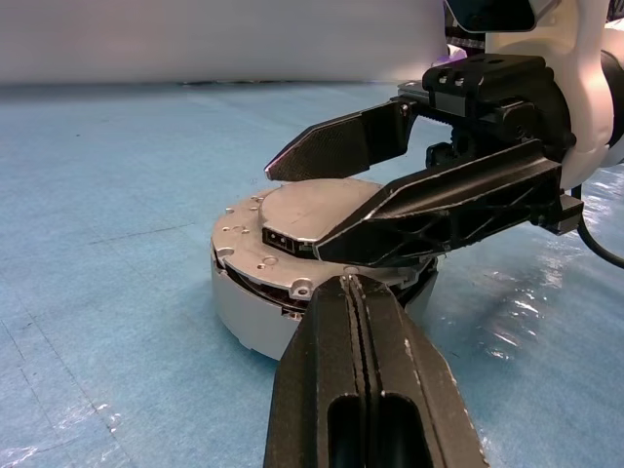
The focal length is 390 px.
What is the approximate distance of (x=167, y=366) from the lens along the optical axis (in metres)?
0.135

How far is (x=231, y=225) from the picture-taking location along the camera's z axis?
146 millimetres

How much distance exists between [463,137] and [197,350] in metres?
0.129

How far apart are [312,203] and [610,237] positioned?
0.800ft

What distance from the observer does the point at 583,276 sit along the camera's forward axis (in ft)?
0.720

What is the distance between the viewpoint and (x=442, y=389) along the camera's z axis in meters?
0.061

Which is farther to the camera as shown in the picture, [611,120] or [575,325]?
[575,325]

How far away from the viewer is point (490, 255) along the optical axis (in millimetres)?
227

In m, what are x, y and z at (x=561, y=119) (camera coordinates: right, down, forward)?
(0.084, -0.039, 0.128)

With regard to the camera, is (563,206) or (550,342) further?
(550,342)

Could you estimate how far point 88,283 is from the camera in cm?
16.6

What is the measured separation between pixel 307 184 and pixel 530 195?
81 millimetres

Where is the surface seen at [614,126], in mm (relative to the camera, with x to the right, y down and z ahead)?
(108, -39, 135)

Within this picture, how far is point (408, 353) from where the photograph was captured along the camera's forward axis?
67mm

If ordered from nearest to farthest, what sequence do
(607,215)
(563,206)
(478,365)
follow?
(563,206)
(478,365)
(607,215)

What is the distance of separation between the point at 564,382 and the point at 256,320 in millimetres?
124

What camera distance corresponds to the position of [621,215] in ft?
0.999

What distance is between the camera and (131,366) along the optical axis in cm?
13.3

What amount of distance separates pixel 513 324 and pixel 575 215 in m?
0.070

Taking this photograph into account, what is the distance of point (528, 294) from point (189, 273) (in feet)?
0.562

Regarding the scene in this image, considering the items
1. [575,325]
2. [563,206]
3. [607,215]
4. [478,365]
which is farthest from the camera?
[607,215]

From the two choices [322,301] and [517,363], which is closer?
[322,301]

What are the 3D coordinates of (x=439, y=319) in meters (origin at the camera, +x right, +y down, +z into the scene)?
(0.058, 0.038, 0.173)
